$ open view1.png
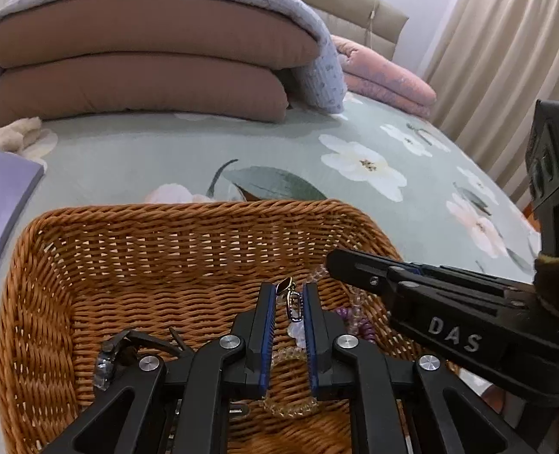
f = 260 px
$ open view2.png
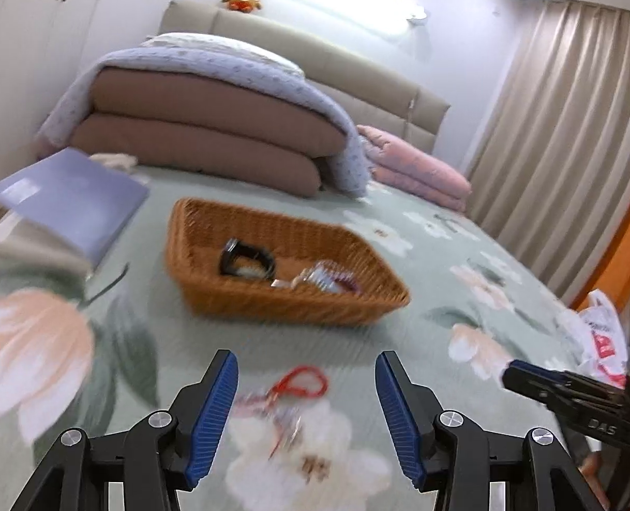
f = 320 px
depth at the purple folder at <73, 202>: 325mm.
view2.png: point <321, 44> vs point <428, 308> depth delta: 1012mm.
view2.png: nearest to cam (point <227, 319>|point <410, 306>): Point <227, 319>.
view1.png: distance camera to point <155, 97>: 358mm.
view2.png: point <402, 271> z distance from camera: 618mm.
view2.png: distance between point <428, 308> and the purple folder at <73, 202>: 569mm.
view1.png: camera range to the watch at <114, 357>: 98mm.
